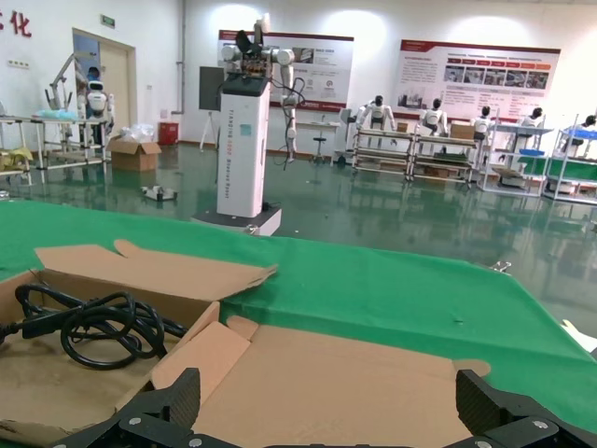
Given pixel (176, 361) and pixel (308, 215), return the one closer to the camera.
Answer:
Pixel (176, 361).
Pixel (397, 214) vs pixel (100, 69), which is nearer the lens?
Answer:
Pixel (397, 214).
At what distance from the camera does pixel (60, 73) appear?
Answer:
5.02 m.
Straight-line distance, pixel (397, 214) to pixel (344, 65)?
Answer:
3.40 m.
